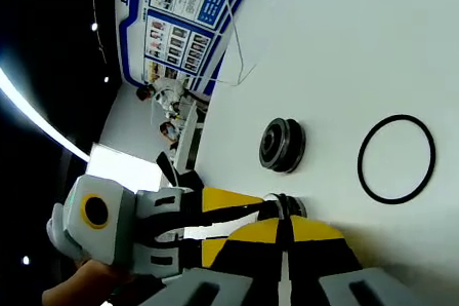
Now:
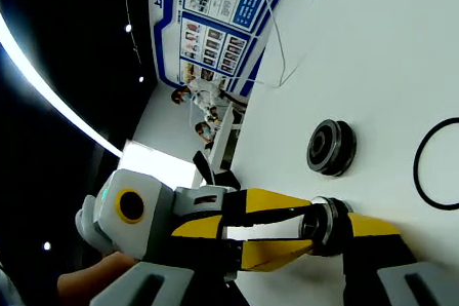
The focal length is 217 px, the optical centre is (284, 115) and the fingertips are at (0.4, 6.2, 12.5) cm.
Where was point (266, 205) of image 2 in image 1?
[221, 204]
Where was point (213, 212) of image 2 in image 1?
[172, 212]
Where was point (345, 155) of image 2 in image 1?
[294, 152]
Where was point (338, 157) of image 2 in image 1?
[287, 154]
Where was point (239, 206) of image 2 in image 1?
[196, 206]
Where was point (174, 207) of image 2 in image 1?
[137, 210]
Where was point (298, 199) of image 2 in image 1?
[251, 197]
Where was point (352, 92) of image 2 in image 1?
[303, 91]
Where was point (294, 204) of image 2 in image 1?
[248, 202]
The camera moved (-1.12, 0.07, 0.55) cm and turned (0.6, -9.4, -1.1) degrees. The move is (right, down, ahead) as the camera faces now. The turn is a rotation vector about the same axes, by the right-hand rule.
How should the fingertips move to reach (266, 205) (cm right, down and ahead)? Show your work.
Same point in image 1: (221, 204)
Lens distortion: too large to triangulate
Depth by eye ≈ 13.9 cm
Right of the camera ≈ -1.2 cm
Down from the camera ≈ 6.2 cm
From the fingertips = (right, down, depth) - fingertips = (-1.2, 6.2, 13.9) - (0.4, 6.2, 12.5) = (-1.6, 0.0, 1.4) cm
Would closing now pinch that exact spot? maybe
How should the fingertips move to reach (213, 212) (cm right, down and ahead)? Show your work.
Same point in image 1: (172, 212)
Lens distortion: too large to triangulate
Depth by eye ≈ 15.1 cm
Right of the camera ≈ -5.6 cm
Down from the camera ≈ 7.5 cm
From the fingertips = (right, down, depth) - fingertips = (-5.6, 7.5, 15.1) - (0.4, 6.2, 12.5) = (-6.0, 1.3, 2.6) cm
Would closing now pinch that exact spot? no
